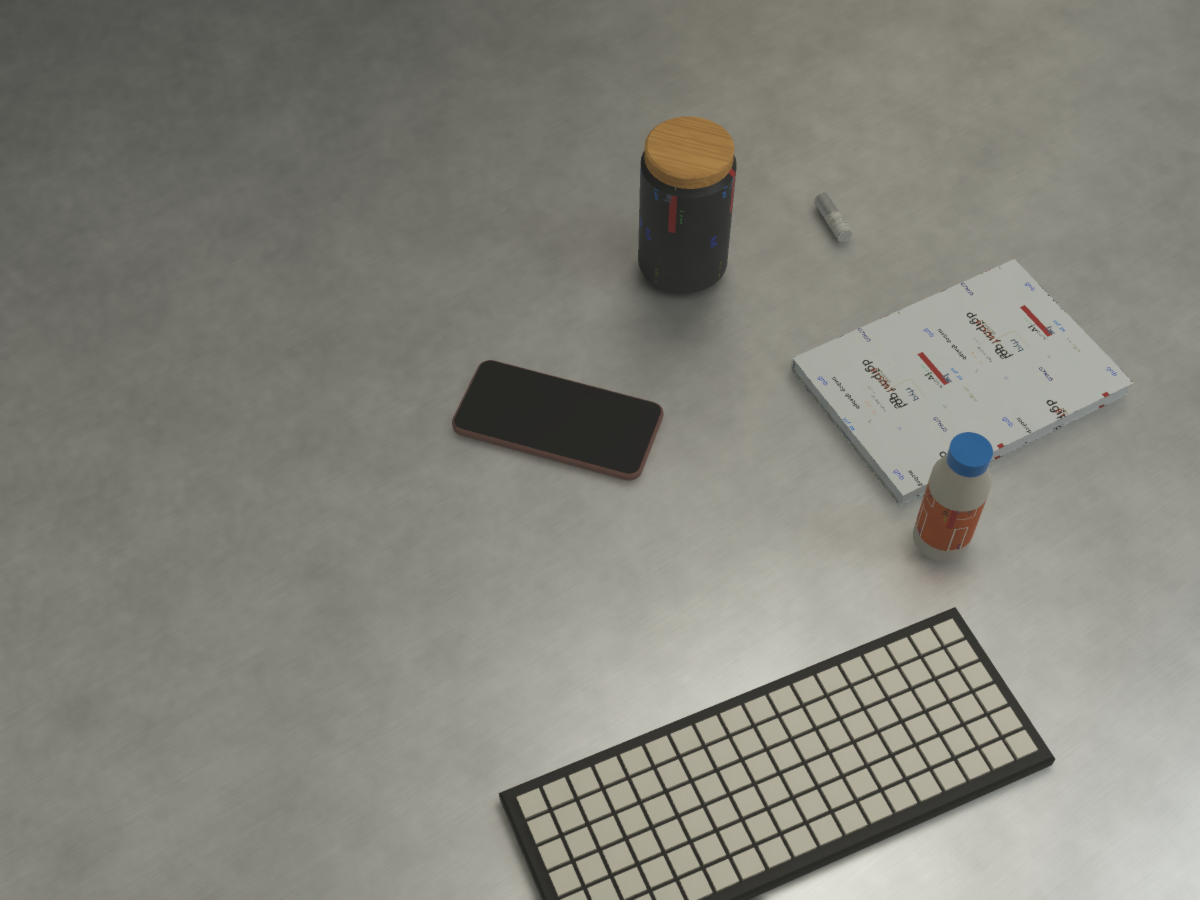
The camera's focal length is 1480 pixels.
The jar seen at (x=686, y=204) or the keyboard seen at (x=781, y=775): which one is farther away from the camera? Return JSON.
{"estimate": "jar"}

Are the camera and the battery seen at (x=833, y=217) separated by more than 70 cm? Return JSON.
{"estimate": true}

Camera distance of point (x=304, y=757) (cm)? Return JSON.
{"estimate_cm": 102.8}

Is the phone seen at (x=558, y=419) farther from the camera than point (x=0, y=137)? Return JSON.
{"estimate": false}

Looking at this photo, what's the depth of point (x=619, y=701) (cm)? Return JSON.
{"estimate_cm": 105.2}

What's farther from the viewpoint: point (x=885, y=401) or point (x=397, y=895)? Return JSON.
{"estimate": "point (x=885, y=401)"}

